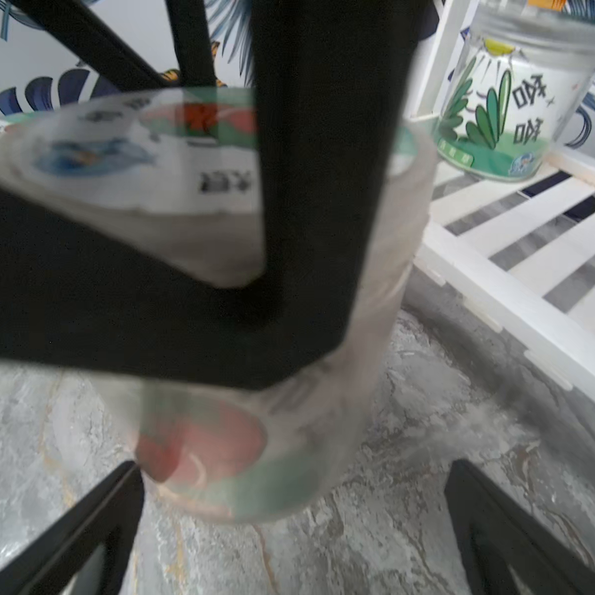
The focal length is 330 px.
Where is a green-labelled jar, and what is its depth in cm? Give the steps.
Pixel: (512, 103)
Opposite edges: (457, 71), (575, 109)
Apparent span = sqrt((575 - 457)^2 + (109 - 71)^2) = 124 px
Actual span ≈ 7.8 cm
Distance from the camera = focal length * actual span / apparent span = 330 * 7.8 / 124 = 20.8 cm
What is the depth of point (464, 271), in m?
0.180
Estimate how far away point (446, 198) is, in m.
0.227
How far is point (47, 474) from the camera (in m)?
0.208
